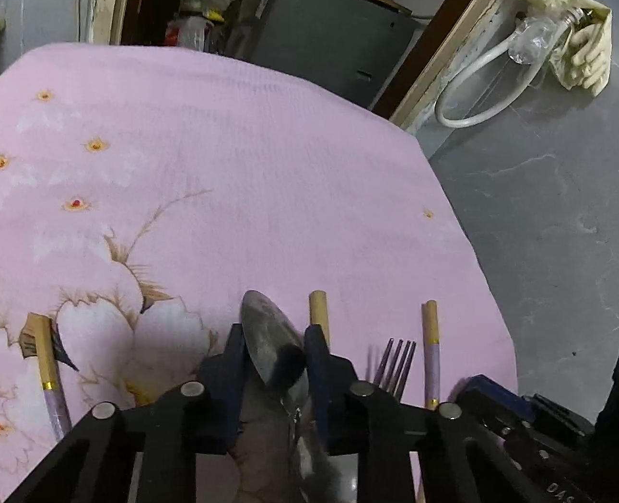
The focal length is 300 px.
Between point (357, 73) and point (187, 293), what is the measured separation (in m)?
1.030

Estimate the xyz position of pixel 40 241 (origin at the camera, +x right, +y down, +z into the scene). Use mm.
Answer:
(-125, -6, 95)

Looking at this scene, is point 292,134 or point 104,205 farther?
point 292,134

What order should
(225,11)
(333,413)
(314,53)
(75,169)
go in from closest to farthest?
1. (333,413)
2. (75,169)
3. (314,53)
4. (225,11)

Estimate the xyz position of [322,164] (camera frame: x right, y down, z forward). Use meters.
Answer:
(0.011, -0.066, 0.218)

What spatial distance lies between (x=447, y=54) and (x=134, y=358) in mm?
769

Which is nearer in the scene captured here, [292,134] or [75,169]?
[75,169]

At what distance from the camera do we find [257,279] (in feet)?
0.466

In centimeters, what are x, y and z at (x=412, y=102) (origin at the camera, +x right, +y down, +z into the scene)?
(26.6, -37.1, 64.2)

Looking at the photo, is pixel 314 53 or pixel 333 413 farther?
pixel 314 53

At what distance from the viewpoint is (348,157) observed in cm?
24.3

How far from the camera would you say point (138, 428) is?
59 millimetres

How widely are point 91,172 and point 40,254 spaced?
2.16 inches

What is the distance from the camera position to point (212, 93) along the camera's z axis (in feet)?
0.656

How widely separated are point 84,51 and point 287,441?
0.334m

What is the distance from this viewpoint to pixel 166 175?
14.7 centimetres

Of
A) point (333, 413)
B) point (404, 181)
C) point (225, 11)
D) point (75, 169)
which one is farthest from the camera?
point (225, 11)

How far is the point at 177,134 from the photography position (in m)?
0.165

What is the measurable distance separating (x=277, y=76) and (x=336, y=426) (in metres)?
0.289

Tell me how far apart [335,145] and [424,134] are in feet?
1.889

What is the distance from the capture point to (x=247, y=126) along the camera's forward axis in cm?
20.0

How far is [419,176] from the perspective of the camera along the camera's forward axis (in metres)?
0.294

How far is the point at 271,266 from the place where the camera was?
149 millimetres
